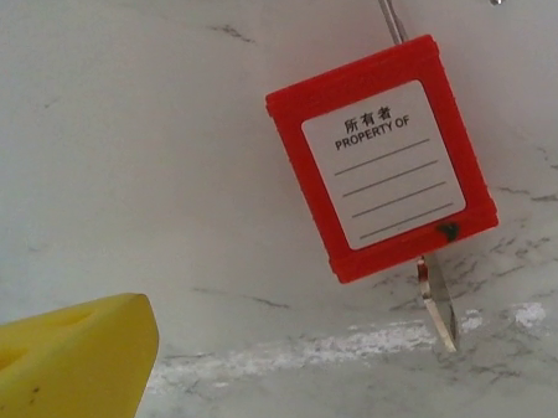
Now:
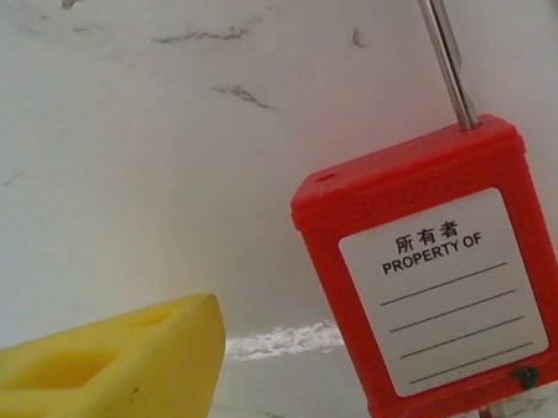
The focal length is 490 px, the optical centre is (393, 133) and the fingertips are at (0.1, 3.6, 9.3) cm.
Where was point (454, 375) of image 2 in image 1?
[393, 231]
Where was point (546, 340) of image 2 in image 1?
[463, 201]
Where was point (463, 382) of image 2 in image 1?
[400, 236]
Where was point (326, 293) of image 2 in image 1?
[293, 165]
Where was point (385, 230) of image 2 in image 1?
[336, 114]
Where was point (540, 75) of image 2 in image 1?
[459, 9]
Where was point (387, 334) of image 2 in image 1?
[341, 198]
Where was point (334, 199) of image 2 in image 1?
[296, 91]
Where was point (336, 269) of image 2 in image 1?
[300, 146]
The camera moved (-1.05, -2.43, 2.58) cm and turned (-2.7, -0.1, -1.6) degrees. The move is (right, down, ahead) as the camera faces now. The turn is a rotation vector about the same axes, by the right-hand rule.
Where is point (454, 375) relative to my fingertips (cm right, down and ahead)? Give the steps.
In image 1: (393, 231)
Lens distortion: small
With the camera's turn undone = (393, 231) rotated by (2.7, 0.1, 1.6) degrees = (391, 207)
Parallax in y = 207 − 375 = -168 px
Pixels from centre = 207 − 133 = 74 px
Depth = (focal length × move down − pixels from centre × move ahead) / parallax = (490 × (-2.43) − 74 × 2.58) / (-168) = (-1190.7 − 190.92) / (-168) = -1381.62 / (-168) = 8.2 cm
Right of the camera = (x − centre x) × depth / focal length = (454 − 393) × 8.2 / 490 = 1.0 cm
Down from the camera = (y − centre y) × depth / focal length = (375 − 133) × 8.2 / 490 = 4.0 cm
Offset = (right, down, depth) − fingertips = (1.0, 4.0, 8.2) − (0.1, 3.6, 9.3) = (0.9, 0.4, -1.1) cm
Between the fingers? yes
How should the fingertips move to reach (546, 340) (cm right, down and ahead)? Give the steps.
In image 1: (463, 201)
Lens distortion: small
With the camera's turn undone = (463, 201) rotated by (2.7, 0.1, 1.6) degrees = (462, 180)
Parallax in y = 180 − 340 = -160 px
Pixels from centre = 180 − 133 = 47 px
Depth = (focal length × move down − pixels from centre × move ahead) / parallax = (490 × (-2.43) − 47 × 2.58) / (-160) = (-1190.7 − 121.26) / (-160) = -1311.96 / (-160) = 8.2 cm
Right of the camera = (x − centre x) × depth / focal length = (546 − 393) × 8.2 / 490 = 2.6 cm
Down from the camera = (y − centre y) × depth / focal length = (340 − 133) × 8.2 / 490 = 3.5 cm
Offset = (right, down, depth) − fingertips = (2.6, 3.5, 8.2) − (0.1, 3.6, 9.3) = (2.5, -0.1, -1.1) cm
Between the fingers? maybe
